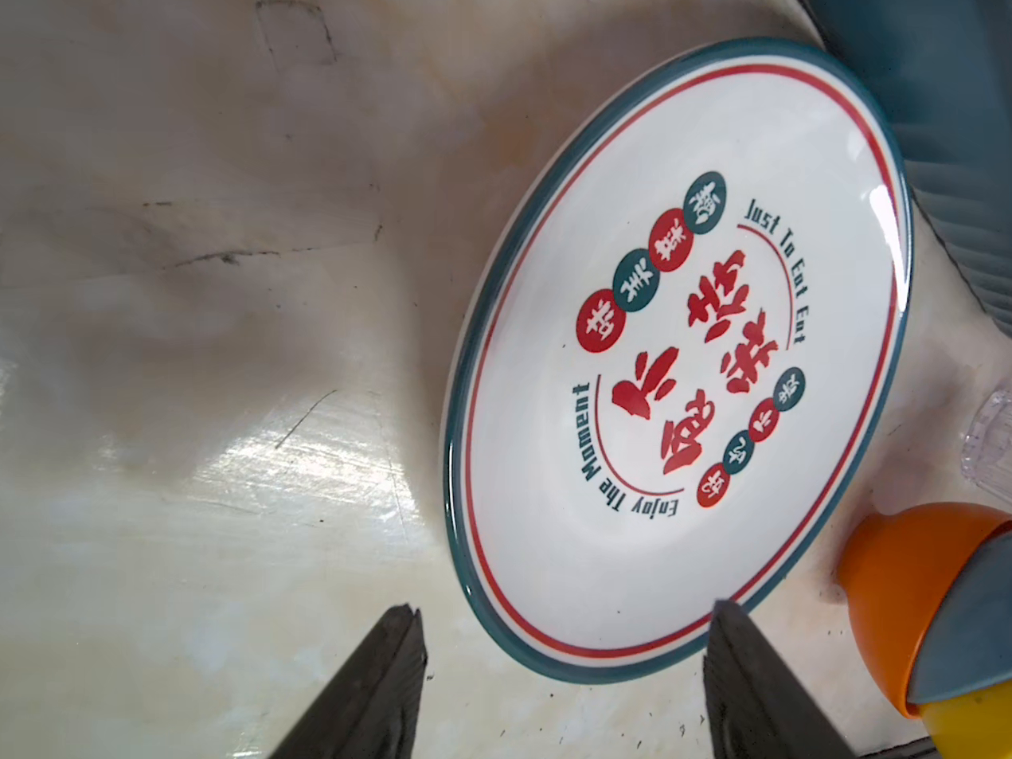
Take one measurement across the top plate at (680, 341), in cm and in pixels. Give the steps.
Physical size ≈ 18.5 cm
Edges: (531, 667), (818, 52)
Size in pixels = √((818 - 531)² + (667 - 52)²) = 679 px
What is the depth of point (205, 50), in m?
0.10
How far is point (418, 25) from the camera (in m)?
0.12
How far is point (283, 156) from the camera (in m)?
0.11
